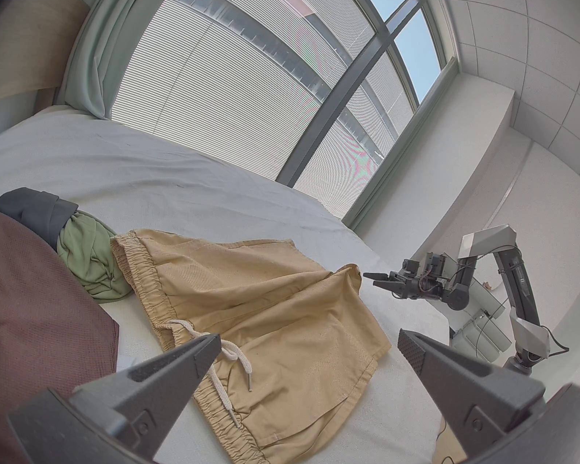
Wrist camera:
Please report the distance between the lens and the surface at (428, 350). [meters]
0.060
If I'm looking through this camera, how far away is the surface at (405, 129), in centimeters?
174.3
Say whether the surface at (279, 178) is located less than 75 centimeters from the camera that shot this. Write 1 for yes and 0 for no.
0
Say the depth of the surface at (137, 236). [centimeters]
20.8
